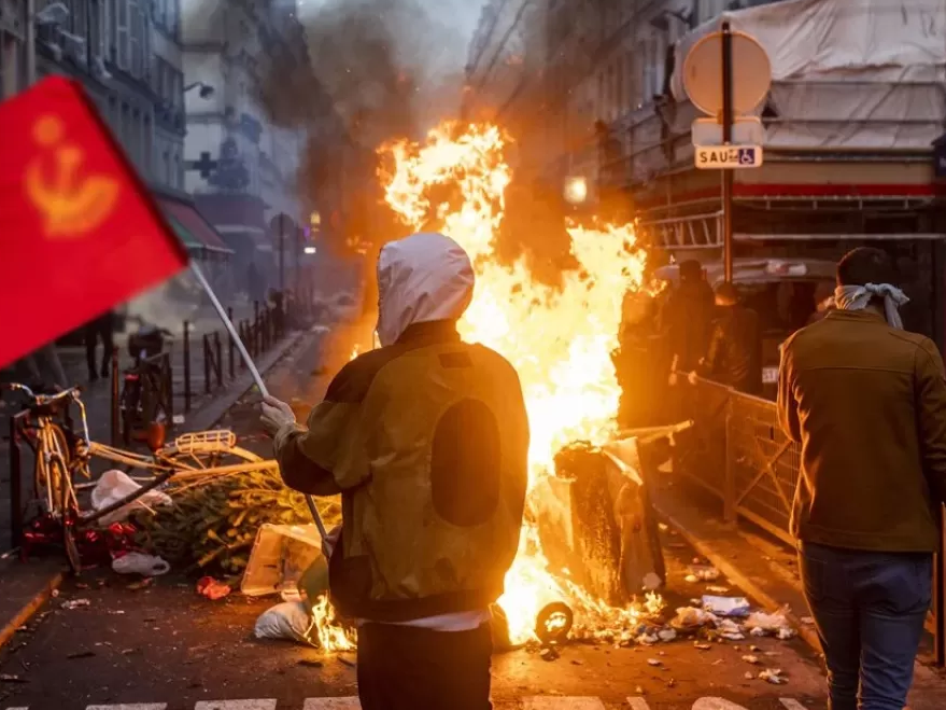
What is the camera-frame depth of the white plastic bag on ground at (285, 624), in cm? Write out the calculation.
Edge pixels: (254, 622), (311, 622)
True span across the line of sight ≈ 31.2 cm
Apparent span = 311 - 254 = 57 px
Focal length ≈ 1120 px
Distance from the camera = focal length * true span / apparent span = 1120 * 31.2 / 57 = 613.1 cm
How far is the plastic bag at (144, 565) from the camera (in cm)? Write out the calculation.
Edge pixels: (112, 561), (170, 568)
True span across the line of sight ≈ 39.4 cm
Apparent span = sqrt((170 - 112)^2 + (568 - 561)^2) = 58 px
Distance from the camera = focal length * true span / apparent span = 1120 * 39.4 / 58 = 760.8 cm
